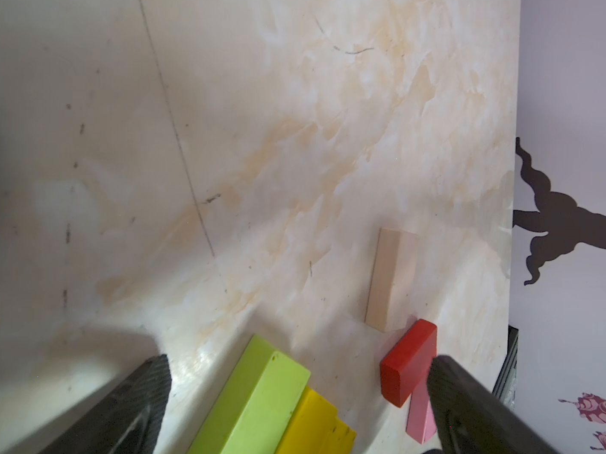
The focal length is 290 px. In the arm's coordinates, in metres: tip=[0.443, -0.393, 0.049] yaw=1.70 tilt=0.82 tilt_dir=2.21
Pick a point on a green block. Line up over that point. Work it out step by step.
Green block: pixel (254, 414)
Where the gripper would land: (249, 341)
Offset right in the image ≈ -0.003 m
Offset up in the image ≈ -0.024 m
Image right, in the arm's axes = (cos(yaw), sin(yaw)) = (cos(1.70), sin(1.70)) = (-0.129, 0.992)
Image up, in the arm's axes = (-sin(yaw), cos(yaw)) = (-0.992, -0.129)
Move = offset right * image right + offset up * image up = -0.003 * (-0.129, 0.992) + (-0.024) * (-0.992, -0.129) = (0.024, 0.000) m
Goal = tip + move = (0.443, -0.393) + (0.024, 0.000) = (0.467, -0.393) m
Length of the move = sqrt(0.024^2 + 0.000^2) = 0.024 m
Lined up before moving (within 0.02 m)? 0.024 >= 0.02, so no
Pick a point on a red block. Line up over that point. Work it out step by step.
Red block: pixel (409, 367)
Where the gripper would land: (249, 341)
Offset right in the image ≈ 0.124 m
Offset up in the image ≈ -0.061 m
Image right, in the arm's axes = (cos(yaw), sin(yaw)) = (cos(1.70), sin(1.70)) = (-0.129, 0.992)
Image up, in the arm's axes = (-sin(yaw), cos(yaw)) = (-0.992, -0.129)
Move = offset right * image right + offset up * image up = 0.124 * (-0.129, 0.992) + (-0.061) * (-0.992, -0.129) = (0.045, 0.131) m
Goal = tip + move = (0.443, -0.393) + (0.045, 0.131) = (0.488, -0.262) m
Length of the move = sqrt(0.045^2 + 0.131^2) = 0.139 m
Lined up before moving (within 0.02 m)? 0.139 >= 0.02, so no
